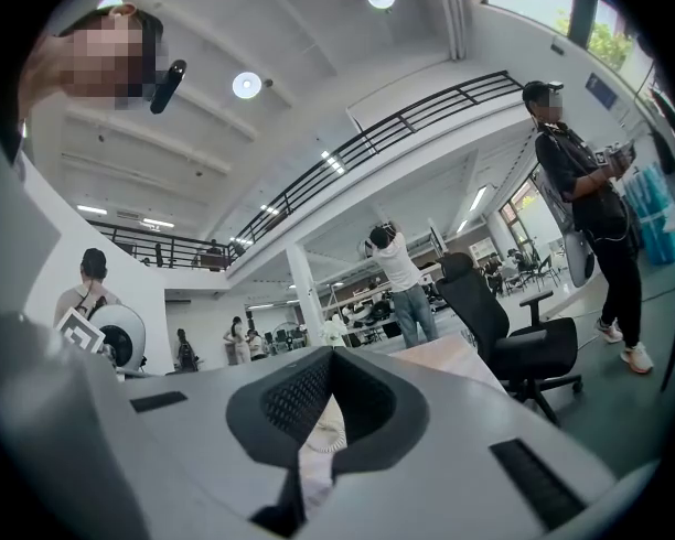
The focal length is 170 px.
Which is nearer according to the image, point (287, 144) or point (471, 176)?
point (471, 176)

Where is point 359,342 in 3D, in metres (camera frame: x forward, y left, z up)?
(3.052, -0.414, -1.391)

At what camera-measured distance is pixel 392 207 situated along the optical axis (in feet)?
9.87

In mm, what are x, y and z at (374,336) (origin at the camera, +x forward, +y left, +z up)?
(3306, -770, -1394)

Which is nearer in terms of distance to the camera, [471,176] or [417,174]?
[417,174]

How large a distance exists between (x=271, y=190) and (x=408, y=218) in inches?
202.45

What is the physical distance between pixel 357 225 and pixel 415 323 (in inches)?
92.28

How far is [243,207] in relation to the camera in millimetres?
6100

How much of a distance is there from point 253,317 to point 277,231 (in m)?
3.91

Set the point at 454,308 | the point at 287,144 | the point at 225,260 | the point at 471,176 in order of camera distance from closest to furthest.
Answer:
1. the point at 454,308
2. the point at 471,176
3. the point at 287,144
4. the point at 225,260

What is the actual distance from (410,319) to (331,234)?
93.63 inches

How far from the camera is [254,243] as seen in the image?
379.2cm

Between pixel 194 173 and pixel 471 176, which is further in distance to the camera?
pixel 194 173

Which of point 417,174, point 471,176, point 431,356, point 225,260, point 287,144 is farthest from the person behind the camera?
point 225,260

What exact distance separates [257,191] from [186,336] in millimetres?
5409

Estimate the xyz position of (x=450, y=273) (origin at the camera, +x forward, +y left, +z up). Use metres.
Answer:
(0.894, -0.681, -0.026)

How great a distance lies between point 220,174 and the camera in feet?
14.54

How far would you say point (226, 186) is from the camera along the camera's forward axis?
4748 millimetres

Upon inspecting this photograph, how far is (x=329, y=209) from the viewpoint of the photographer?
7.992ft

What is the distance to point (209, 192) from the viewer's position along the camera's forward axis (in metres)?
4.85

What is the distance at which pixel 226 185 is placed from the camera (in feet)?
15.60

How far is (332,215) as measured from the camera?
2400mm

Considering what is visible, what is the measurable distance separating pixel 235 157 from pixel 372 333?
6420 mm
